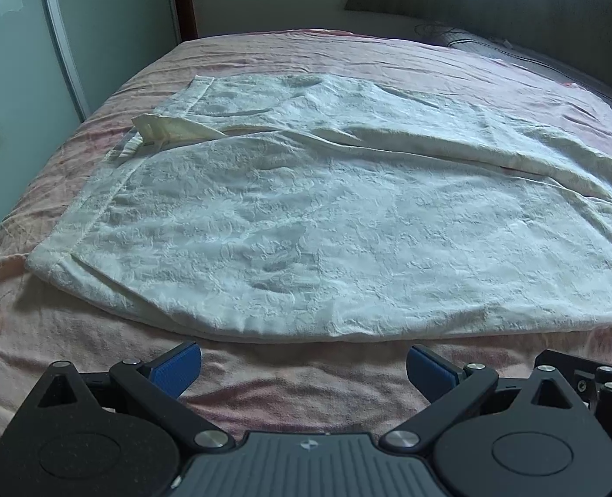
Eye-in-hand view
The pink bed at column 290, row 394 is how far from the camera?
~172 mm
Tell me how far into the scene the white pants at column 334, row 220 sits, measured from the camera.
~253 mm
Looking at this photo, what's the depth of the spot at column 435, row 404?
~72 mm
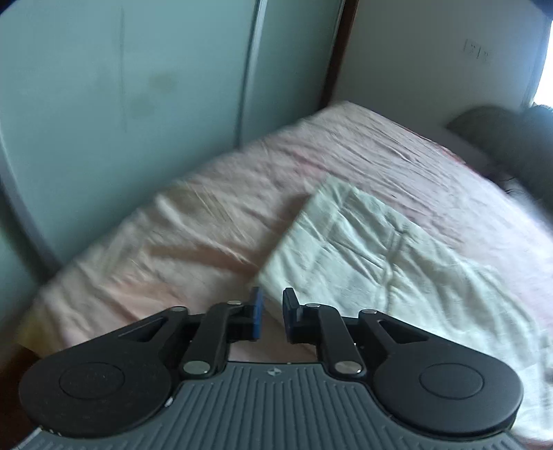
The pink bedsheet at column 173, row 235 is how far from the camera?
~234 mm
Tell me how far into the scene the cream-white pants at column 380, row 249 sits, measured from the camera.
~265 mm
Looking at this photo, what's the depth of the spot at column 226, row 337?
~77 mm
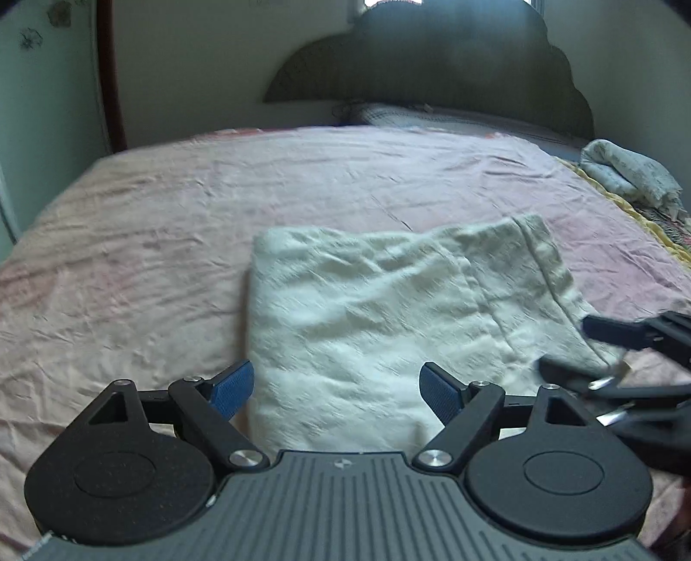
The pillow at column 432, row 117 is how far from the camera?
~1158 mm
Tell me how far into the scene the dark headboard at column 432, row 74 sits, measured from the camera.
~1277 mm
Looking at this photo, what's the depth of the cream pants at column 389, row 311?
~234 mm
